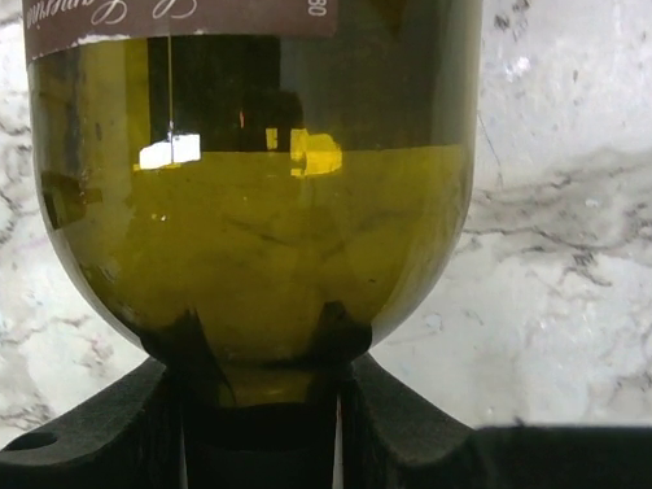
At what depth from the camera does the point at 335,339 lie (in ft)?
0.28

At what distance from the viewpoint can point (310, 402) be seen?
0.10m

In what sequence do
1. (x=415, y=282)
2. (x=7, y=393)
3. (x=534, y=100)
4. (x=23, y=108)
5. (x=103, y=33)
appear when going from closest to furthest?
(x=103, y=33) → (x=415, y=282) → (x=534, y=100) → (x=23, y=108) → (x=7, y=393)

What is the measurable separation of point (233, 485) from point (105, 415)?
0.03 metres

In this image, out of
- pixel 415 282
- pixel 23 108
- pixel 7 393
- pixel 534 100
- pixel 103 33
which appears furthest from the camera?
pixel 7 393

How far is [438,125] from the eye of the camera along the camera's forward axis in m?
0.08

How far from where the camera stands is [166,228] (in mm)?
75

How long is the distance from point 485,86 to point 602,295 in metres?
0.08

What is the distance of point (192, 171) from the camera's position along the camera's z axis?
0.237 feet

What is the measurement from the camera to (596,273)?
0.18m

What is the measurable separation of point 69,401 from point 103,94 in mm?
199

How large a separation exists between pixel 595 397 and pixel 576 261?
47 mm

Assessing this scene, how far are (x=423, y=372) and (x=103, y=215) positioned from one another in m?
0.15

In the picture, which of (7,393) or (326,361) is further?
(7,393)

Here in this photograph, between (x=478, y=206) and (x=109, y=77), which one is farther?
(x=478, y=206)

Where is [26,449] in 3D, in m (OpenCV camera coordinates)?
(-0.037, 0.025, 0.066)

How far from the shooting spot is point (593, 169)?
18.0 centimetres

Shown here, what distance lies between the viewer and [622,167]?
0.18 m

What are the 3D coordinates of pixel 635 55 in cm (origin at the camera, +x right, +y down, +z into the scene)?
(9.1, -5.6, 17.3)

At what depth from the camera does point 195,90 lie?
2.69 inches

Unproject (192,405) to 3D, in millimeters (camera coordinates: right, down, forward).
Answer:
(-23, 28, 96)

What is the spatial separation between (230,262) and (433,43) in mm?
40

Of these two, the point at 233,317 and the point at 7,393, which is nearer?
the point at 233,317
